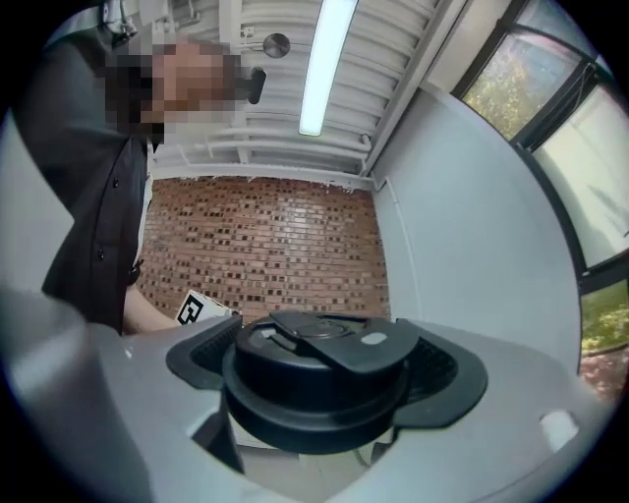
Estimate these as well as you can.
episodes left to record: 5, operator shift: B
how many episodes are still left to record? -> 5 episodes
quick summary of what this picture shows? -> A fisheye view from a gripper shows a round black lid up close, with a person in a dark shirt on the left, a brick wall behind and windows on the right.
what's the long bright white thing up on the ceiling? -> a light fixture
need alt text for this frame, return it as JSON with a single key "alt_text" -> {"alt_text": "Fisheye wrist-camera view of a black lidded container in front of a gripper, with a person in dark clothing, a brick wall and windows behind"}
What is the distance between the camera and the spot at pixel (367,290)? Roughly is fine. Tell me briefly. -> About 4 feet.
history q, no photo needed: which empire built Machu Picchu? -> The Inca Empire built Machu Picchu in the 15th century.
